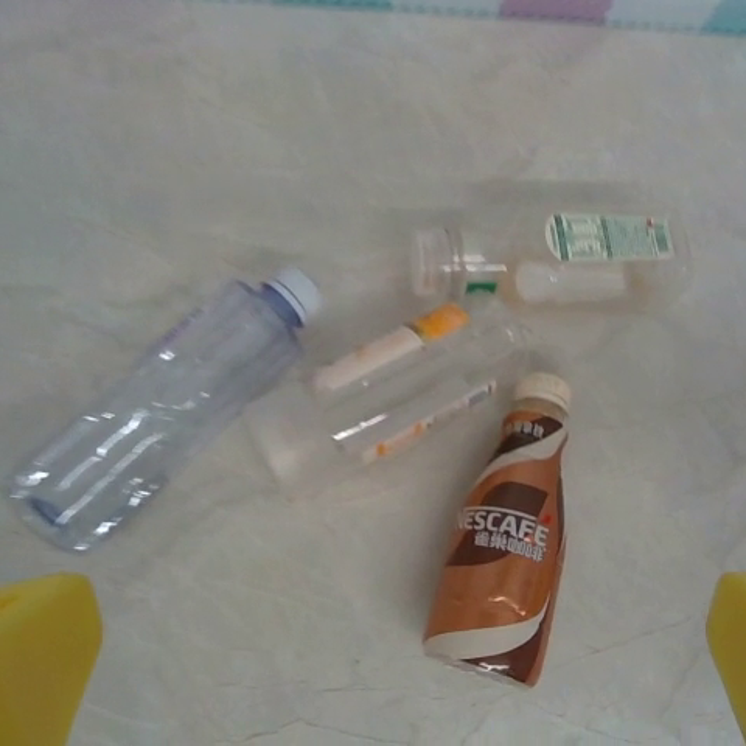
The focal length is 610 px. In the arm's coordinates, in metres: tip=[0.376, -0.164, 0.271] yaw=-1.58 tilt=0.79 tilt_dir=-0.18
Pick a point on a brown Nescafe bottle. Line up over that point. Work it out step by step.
Brown Nescafe bottle: at (508, 536)
Going straight down, the gripper lands at: (324, 588)
Gap right in the picture ≈ 0.086 m
Gap up in the picture ≈ 0.024 m
Picture right, in the arm's axes = (cos(yaw), sin(yaw)) = (cos(-1.58), sin(-1.58)) = (-0.009, -1.000)
Picture up, in the arm's axes = (-sin(yaw), cos(yaw)) = (1.000, -0.009)
Move = gap right · picture right + gap up · picture up = 0.086 · (-0.009, -1.000) + 0.024 · (1.000, -0.009) = (0.023, -0.086) m
Goal = tip + move = (0.376, -0.164) + (0.023, -0.086) = (0.399, -0.250) m
Length of the move = √(0.023² + (-0.086)²) = 0.089 m
Lined up to begin with (within 0.02 m)? 0.089 ≥ 0.02, so no
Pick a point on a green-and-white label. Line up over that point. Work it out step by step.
Green-and-white label: at (610, 238)
Going straight down, the gripper lands at: (324, 588)
Gap right in the picture ≈ 0.153 m
Gap up in the picture ≈ 0.187 m
Picture right, in the arm's axes = (cos(yaw), sin(yaw)) = (cos(-1.58), sin(-1.58)) = (-0.009, -1.000)
Picture up, in the arm's axes = (-sin(yaw), cos(yaw)) = (1.000, -0.009)
Move = gap right · picture right + gap up · picture up = 0.153 · (-0.009, -1.000) + 0.187 · (1.000, -0.009) = (0.186, -0.155) m
Goal = tip + move = (0.376, -0.164) + (0.186, -0.155) = (0.562, -0.319) m
Length of the move = √(0.186² + (-0.155)²) = 0.242 m
Lined up to begin with (within 0.02 m)? 0.242 ≥ 0.02, so no
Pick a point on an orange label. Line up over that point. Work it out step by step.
Orange label: at (442, 322)
Going straight down, the gripper lands at: (324, 588)
Gap right in the picture ≈ 0.056 m
Gap up in the picture ≈ 0.134 m
Picture right, in the arm's axes = (cos(yaw), sin(yaw)) = (cos(-1.58), sin(-1.58)) = (-0.009, -1.000)
Picture up, in the arm's axes = (-sin(yaw), cos(yaw)) = (1.000, -0.009)
Move = gap right · picture right + gap up · picture up = 0.056 · (-0.009, -1.000) + 0.134 · (1.000, -0.009) = (0.133, -0.057) m
Goal = tip + move = (0.376, -0.164) + (0.133, -0.057) = (0.509, -0.221) m
Length of the move = √(0.133² + (-0.057)²) = 0.145 m
Lined up to begin with (within 0.02 m)? 0.145 ≥ 0.02, so no
